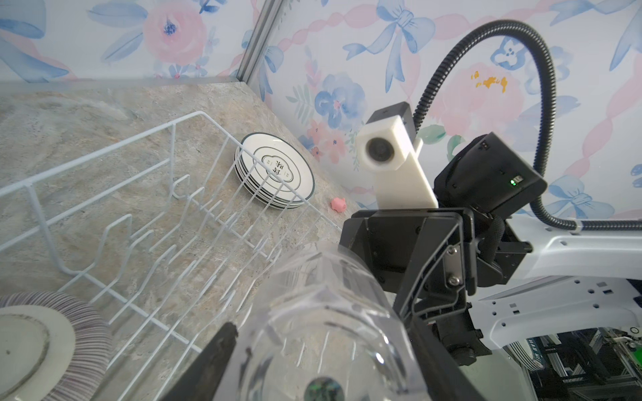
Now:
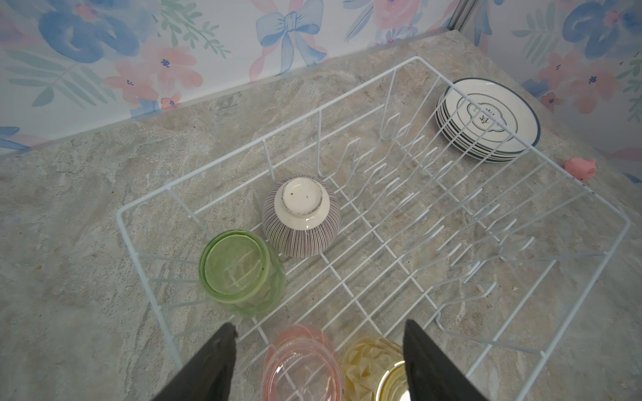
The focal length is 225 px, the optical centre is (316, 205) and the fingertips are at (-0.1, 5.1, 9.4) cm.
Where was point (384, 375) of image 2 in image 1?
out of view
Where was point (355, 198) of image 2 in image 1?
[142, 288]
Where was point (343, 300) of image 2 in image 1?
out of view
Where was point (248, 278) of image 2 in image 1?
out of view
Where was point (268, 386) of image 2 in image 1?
out of view
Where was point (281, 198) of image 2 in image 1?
out of view
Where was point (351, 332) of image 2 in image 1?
out of view
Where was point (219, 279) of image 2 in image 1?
out of view
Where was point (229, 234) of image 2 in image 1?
out of view
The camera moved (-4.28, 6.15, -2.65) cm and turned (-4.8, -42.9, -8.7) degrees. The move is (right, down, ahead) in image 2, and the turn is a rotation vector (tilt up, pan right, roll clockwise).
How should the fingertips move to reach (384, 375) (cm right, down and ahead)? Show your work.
Match in image 1: out of view, so can't triangulate
Estimated depth ≈ 18.2 cm
Right of the camera ≈ 5.5 cm
Down from the camera ≈ 12.9 cm
From the fingertips = (right, down, depth) - fingertips = (5.5, 12.9, 18.2) - (-0.1, 5.1, 9.4) = (5.6, 7.8, 8.8) cm
Would closing now pinch that exact spot? no
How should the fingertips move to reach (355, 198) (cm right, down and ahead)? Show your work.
Match in image 1: (142, 288)
Lens distortion: small, but non-square pixels can throw off triangulation
Estimated depth ≈ 34.3 cm
Right of the camera = (x - centre x) × depth / focal length = (355 - 316) × 34.3 / 225 = 5.9 cm
Down from the camera = (y - centre y) × depth / focal length = (198 - 205) × 34.3 / 225 = -1.1 cm
From the fingertips = (right, down, depth) - fingertips = (5.9, -1.1, 34.3) - (-0.1, 5.1, 9.4) = (6.0, -6.2, 24.9) cm
Would closing now pinch that exact spot? no
